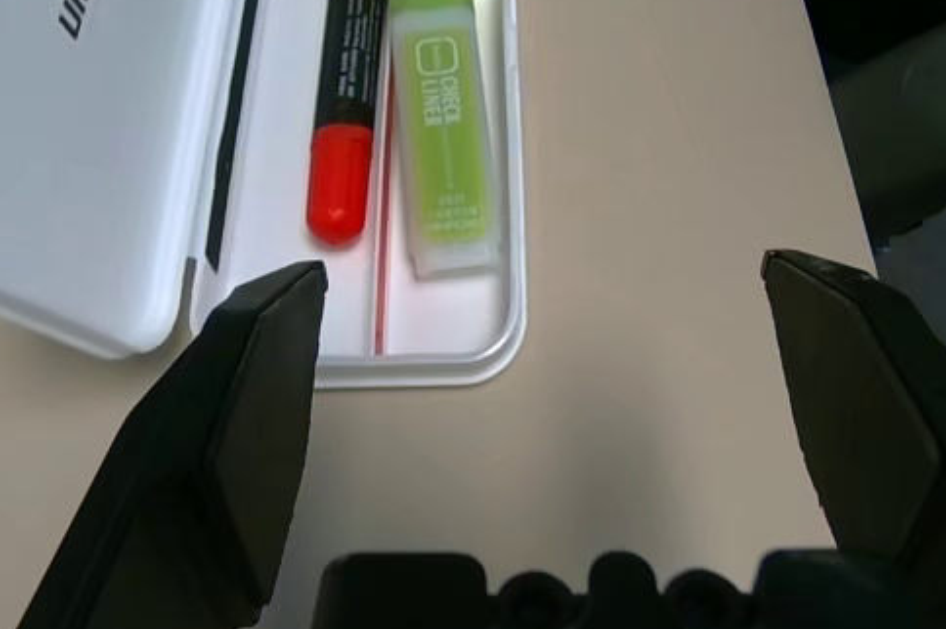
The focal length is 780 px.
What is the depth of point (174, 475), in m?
0.076
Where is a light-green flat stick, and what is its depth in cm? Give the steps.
Position in the image: (440, 96)
Endpoints: (395, 100), (481, 92)
Apparent size = sqrt((481 - 395)^2 + (100 - 92)^2) = 86 px
Actual size ≈ 2.5 cm
Distance = focal length * actual size / apparent size = 780 * 2.5 / 86 = 22.7 cm
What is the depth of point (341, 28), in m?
0.237
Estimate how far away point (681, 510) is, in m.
0.186
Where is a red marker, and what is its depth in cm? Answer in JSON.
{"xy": [344, 77], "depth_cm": 22.9}
